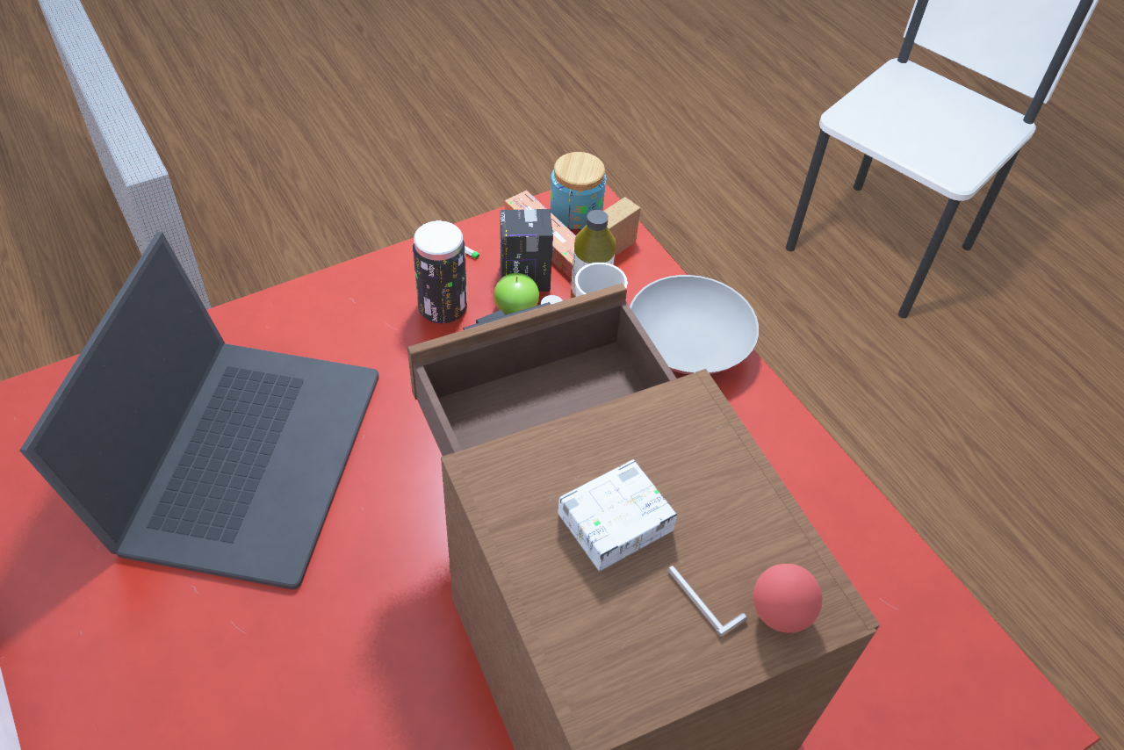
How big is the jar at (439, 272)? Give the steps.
Real size ~ 15.2 cm
Edges: (437, 221), (442, 322)
Size in the image = sqrt((442 - 437)**2 + (322 - 221)**2) = 101 px
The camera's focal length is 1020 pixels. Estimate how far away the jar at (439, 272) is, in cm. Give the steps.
Depth = focal length * real size / size in the image = 1020 * 15.2 / 101 = 153.5 cm
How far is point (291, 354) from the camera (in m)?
1.460
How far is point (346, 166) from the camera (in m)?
3.148
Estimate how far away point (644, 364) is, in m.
1.163
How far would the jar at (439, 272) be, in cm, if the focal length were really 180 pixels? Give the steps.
Depth = focal length * real size / size in the image = 180 * 15.2 / 101 = 27.1 cm
